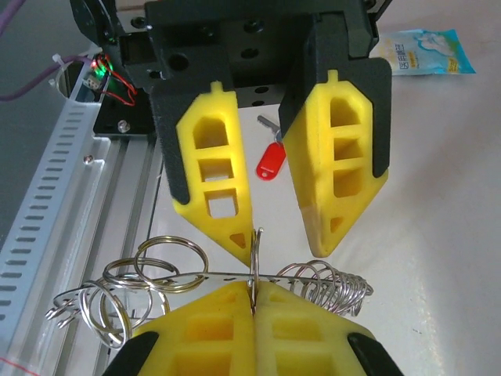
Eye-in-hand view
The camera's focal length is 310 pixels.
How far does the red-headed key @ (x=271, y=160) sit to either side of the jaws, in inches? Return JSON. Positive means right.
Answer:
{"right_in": 0.8}
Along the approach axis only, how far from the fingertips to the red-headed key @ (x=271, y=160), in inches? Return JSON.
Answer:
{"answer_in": 8.9}
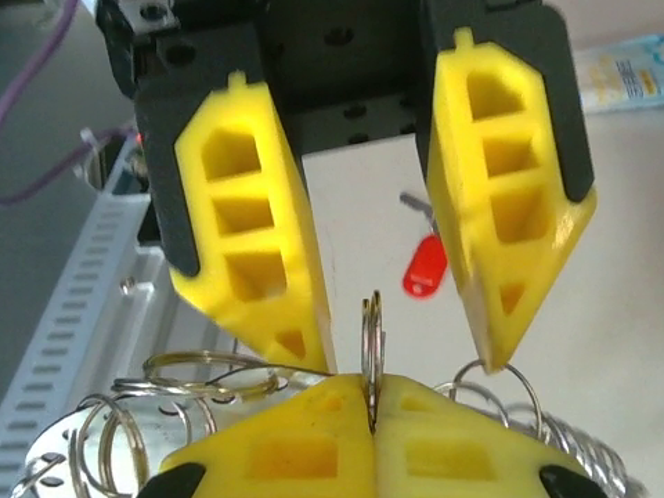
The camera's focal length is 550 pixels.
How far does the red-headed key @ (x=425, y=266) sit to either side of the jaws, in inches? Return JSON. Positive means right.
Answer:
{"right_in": 1.3}
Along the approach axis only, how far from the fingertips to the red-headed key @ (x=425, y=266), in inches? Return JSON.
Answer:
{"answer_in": 8.3}
